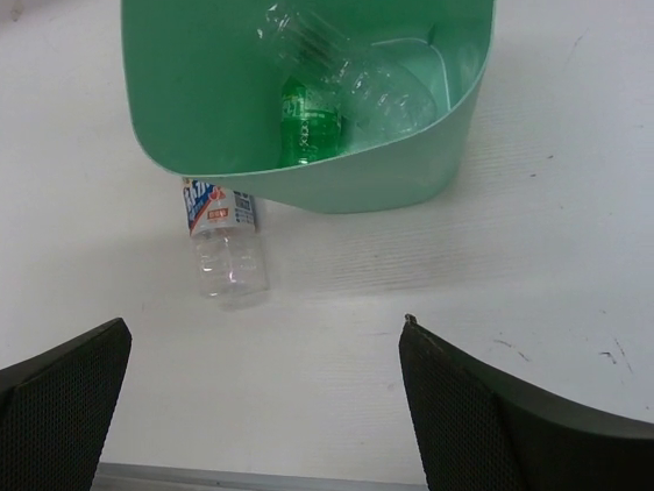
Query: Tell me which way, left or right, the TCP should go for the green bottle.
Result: right
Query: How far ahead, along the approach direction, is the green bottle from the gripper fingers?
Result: ~33.0 cm
